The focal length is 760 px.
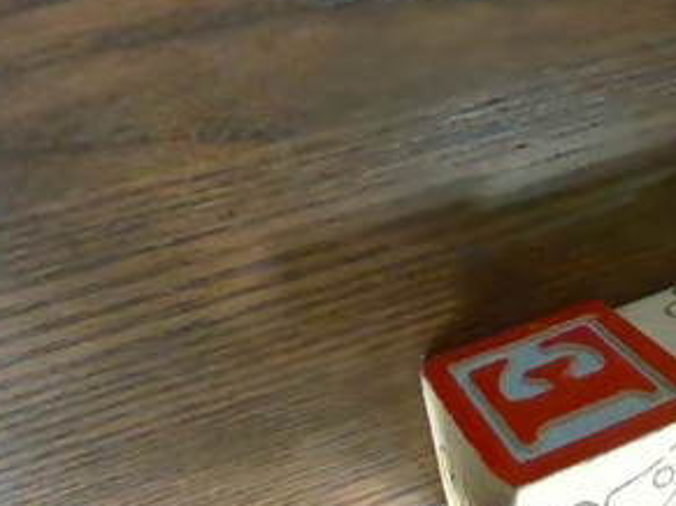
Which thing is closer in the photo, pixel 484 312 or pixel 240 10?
pixel 240 10

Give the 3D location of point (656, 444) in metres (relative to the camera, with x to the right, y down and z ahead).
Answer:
(0.037, 0.022, 0.082)

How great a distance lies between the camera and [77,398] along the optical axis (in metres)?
0.098

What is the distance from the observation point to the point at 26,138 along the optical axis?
0.087 metres

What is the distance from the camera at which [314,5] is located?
0.289ft

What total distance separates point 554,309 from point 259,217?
46 millimetres

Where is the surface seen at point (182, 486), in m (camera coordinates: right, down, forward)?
(-0.021, 0.032, 0.105)

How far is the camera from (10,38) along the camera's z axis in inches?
3.28

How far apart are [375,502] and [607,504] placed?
1.63 inches

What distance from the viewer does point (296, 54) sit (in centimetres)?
9.0

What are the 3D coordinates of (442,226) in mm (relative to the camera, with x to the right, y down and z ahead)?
(14, -4, 101)

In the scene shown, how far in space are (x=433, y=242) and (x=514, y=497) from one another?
0.036m

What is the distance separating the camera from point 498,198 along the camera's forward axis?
4.00 inches

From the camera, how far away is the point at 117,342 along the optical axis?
9.6 cm

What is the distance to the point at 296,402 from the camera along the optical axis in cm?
10.5

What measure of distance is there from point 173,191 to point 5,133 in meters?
0.018

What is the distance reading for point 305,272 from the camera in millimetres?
99
